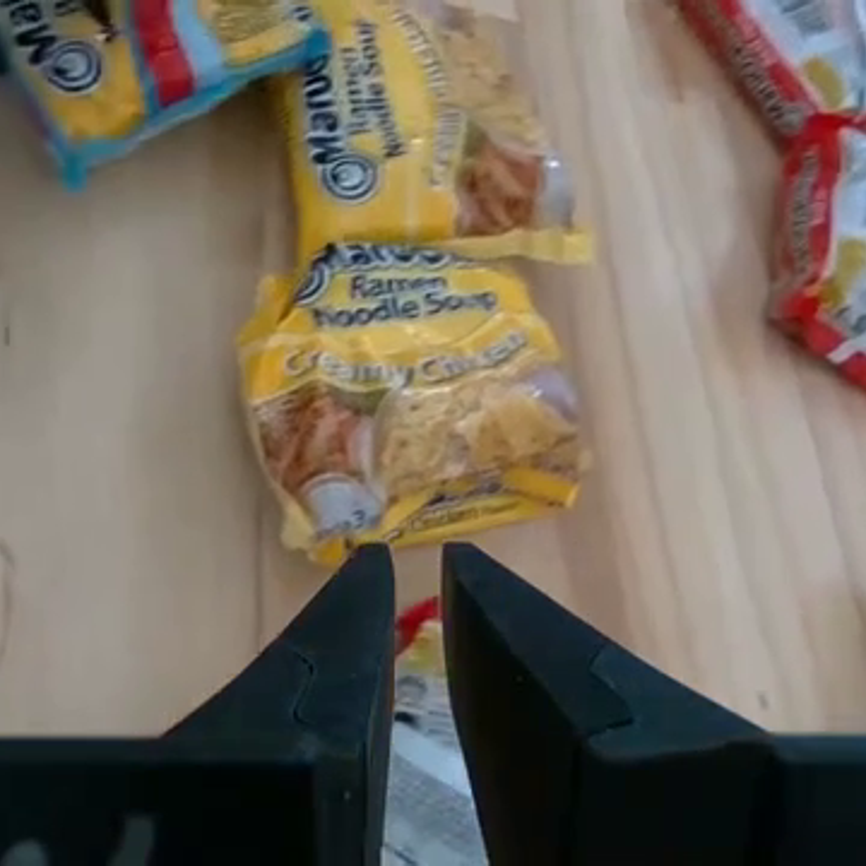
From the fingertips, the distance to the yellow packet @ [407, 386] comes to 15.0 cm.
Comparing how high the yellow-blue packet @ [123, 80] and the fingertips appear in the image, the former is higher.
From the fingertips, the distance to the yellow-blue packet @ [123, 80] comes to 23.2 cm.
